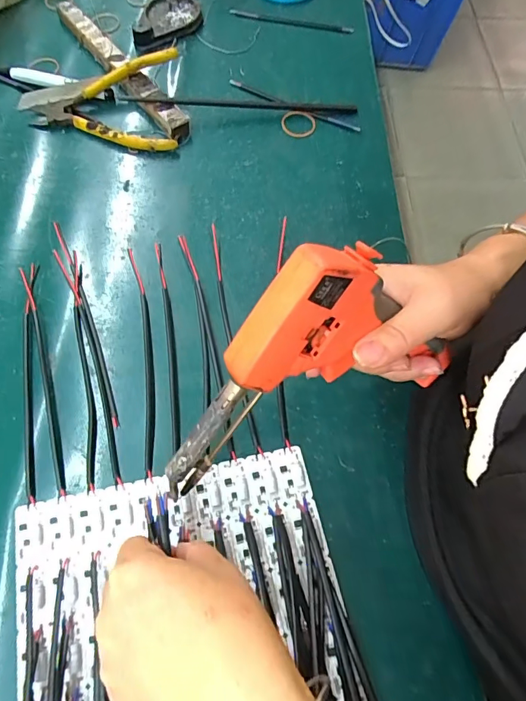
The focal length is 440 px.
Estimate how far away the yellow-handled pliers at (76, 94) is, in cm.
43.4
